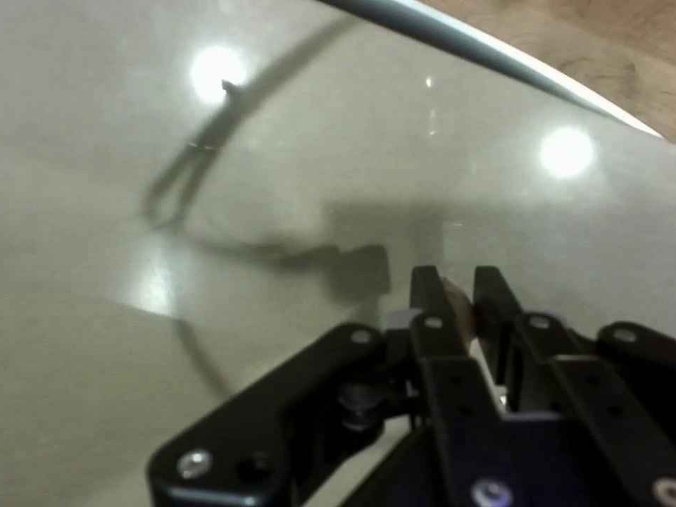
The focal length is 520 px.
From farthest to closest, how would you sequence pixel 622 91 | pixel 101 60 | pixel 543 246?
1. pixel 622 91
2. pixel 543 246
3. pixel 101 60

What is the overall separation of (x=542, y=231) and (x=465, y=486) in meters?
0.175

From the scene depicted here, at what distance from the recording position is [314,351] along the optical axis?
0.379 ft

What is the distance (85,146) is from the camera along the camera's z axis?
210mm

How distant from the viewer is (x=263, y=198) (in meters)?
0.217

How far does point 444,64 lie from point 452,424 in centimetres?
16.5

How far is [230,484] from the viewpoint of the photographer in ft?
0.273

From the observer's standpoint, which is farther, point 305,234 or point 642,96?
point 642,96

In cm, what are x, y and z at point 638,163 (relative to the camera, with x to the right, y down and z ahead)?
(13.1, -4.0, 21.9)

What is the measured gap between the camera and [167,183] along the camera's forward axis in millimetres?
214

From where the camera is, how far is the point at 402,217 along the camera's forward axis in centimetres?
22.0

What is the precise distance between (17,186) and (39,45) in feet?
0.180

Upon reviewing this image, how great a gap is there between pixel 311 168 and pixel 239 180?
3.0 cm

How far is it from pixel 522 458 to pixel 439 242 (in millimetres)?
146

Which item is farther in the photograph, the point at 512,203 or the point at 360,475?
the point at 360,475

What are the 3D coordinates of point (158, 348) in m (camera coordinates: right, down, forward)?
(-0.077, 0.041, 0.227)

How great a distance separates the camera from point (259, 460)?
8.7cm

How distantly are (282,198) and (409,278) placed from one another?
0.065 metres

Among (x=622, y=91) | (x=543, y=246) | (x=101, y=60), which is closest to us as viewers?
(x=101, y=60)

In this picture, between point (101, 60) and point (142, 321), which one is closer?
point (101, 60)

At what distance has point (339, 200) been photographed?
0.218 m

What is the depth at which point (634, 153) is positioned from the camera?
0.218 m

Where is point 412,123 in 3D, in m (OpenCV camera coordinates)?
(0.031, -0.054, 0.212)
